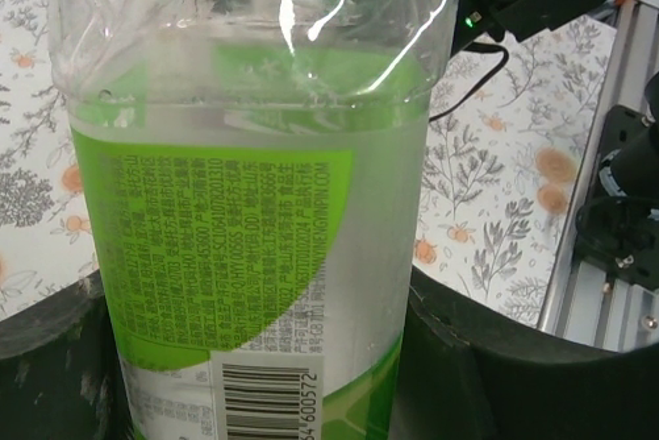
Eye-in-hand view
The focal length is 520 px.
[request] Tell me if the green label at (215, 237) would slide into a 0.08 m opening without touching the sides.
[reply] yep
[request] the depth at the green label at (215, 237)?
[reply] 7.7 cm
